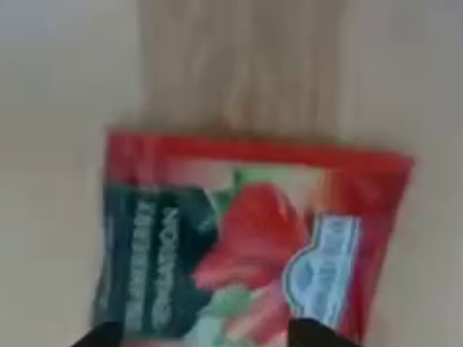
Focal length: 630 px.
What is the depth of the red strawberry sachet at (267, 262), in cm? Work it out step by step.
True size ≈ 7.1 cm
Edges: (108, 250), (378, 271)
Size in the image = √((378 - 108)² + (271 - 250)²) = 271 px
Distance from the camera = focal length × true size / size in the image = 630 × 7.1 / 271 = 16.5 cm
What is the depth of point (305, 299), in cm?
16.8
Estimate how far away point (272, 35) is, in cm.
14.0
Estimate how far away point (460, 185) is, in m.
0.161
